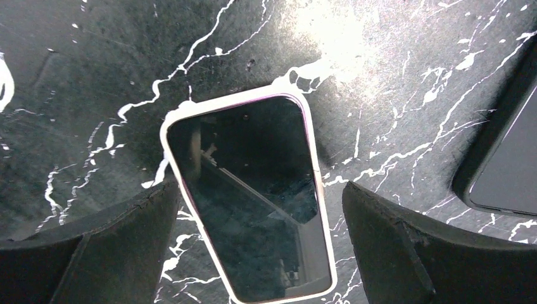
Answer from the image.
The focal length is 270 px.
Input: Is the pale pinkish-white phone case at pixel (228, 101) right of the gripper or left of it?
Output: Left
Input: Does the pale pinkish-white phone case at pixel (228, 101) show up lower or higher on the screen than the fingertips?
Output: Higher
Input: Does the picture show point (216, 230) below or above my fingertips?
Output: Below
